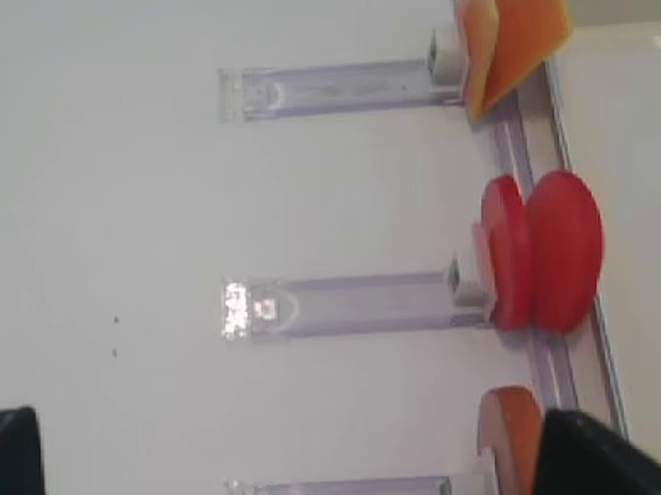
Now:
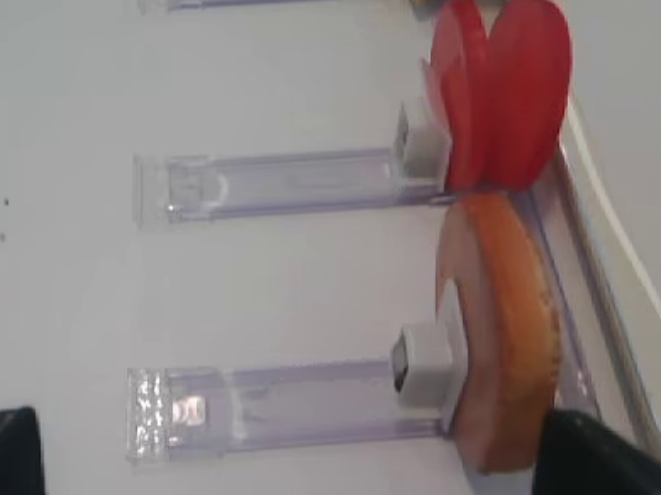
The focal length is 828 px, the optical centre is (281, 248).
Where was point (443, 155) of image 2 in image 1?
[489, 303]
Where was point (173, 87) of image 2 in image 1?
[254, 203]
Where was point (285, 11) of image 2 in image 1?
[352, 121]
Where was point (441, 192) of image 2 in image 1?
[487, 321]
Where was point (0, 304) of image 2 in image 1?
[119, 415]
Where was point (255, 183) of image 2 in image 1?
[325, 303]
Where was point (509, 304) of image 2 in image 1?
out of view
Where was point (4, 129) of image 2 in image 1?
[112, 245]
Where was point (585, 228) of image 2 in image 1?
[610, 362]
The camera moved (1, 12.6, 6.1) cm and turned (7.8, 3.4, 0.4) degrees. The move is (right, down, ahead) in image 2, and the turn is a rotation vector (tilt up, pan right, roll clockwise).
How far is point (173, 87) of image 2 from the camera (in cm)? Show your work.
Same point in image 1: (254, 203)
Lens distortion: small
Without the rotation = (254, 203) rotated by (-7.8, -3.4, -0.4) degrees = (205, 316)
Disparity in y = 316 - 87 = 229 px
Pixels from centre = 316 - 248 = 68 px
Depth = (focal length * move down - pixels from centre * move ahead) / disparity = (828 * 12.6 - 68 * 6.1) / 229 = (10432.8 - 414.8) / 229 = 10018 / 229 = 43.7 cm
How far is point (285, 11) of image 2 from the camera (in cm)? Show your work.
Same point in image 1: (352, 121)
Lens distortion: small
Without the rotation = (352, 121) rotated by (-7.8, -3.4, -0.4) degrees = (302, 235)
Disparity in y = 235 - 11 = 224 px
Pixels from centre = 235 - 248 = -13 px
Depth = (focal length * move down - pixels from centre * move ahead) / disparity = (828 * 12.6 - (-13) * 6.1) / 224 = (10432.8 - (-79.3)) / 224 = 10512.1 / 224 = 46.9 cm
